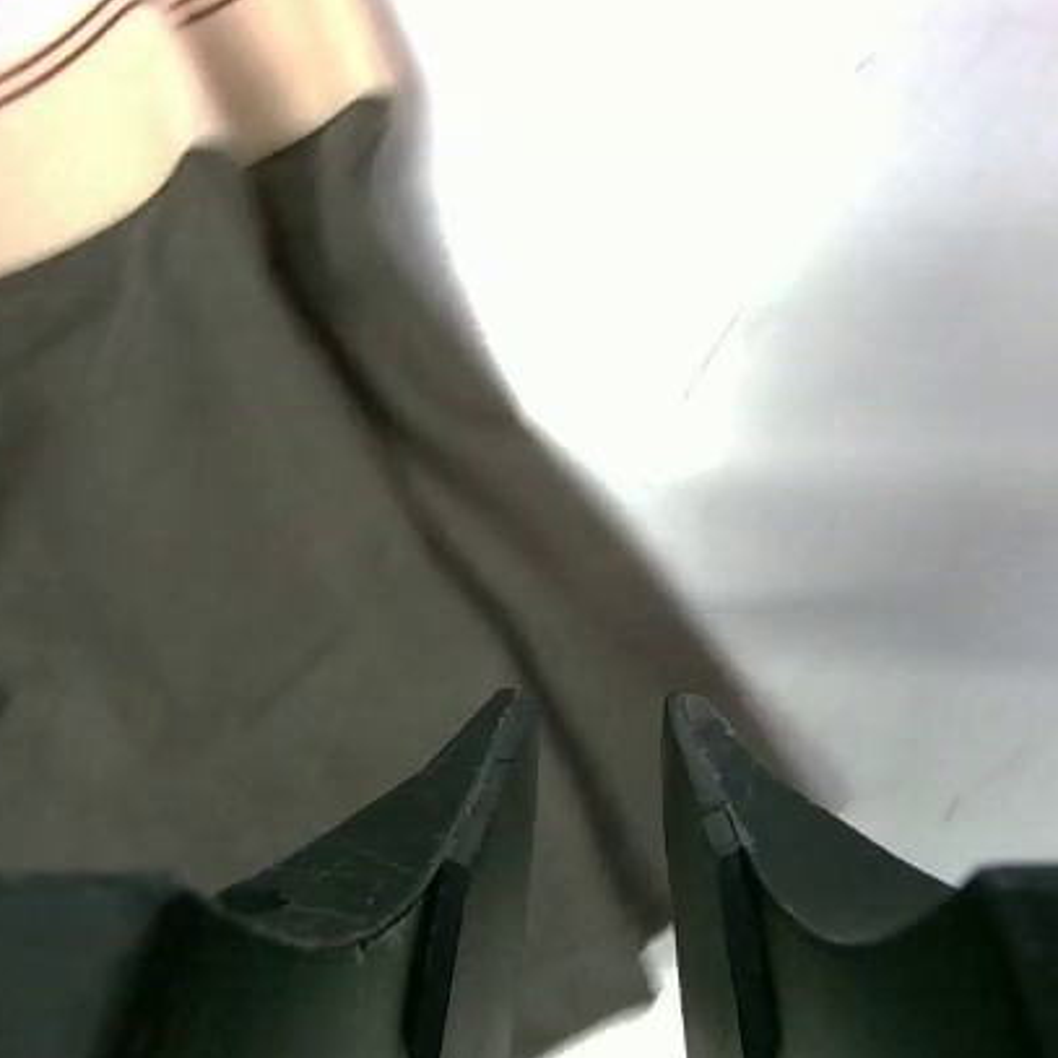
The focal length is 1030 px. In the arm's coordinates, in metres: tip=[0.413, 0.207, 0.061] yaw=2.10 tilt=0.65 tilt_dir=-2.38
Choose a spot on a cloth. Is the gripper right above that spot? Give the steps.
Cloth: pixel (175, 521)
Spot straight below the gripper: (632, 601)
Gap right in the picture ≈ -0.090 m
Gap up in the picture ≈ 0.014 m
Picture right, in the arm's axes = (cos(yaw), sin(yaw)) = (cos(2.10), sin(2.10)) = (-0.505, 0.863)
Picture up, in the arm's axes = (-sin(yaw), cos(yaw)) = (-0.863, -0.505)
Move = gap right × picture right + gap up × picture up = -0.090 × (-0.505, 0.863) + 0.014 × (-0.863, -0.505) = (0.033, -0.085) m
Target = tip + move = (0.413, 0.207) + (0.033, -0.085) = (0.446, 0.122) m
Distance to move = √(0.033² + (-0.085)²) = 0.091 m
Lined up (within 0.02 m)? 0.091 ≥ 0.02, so no
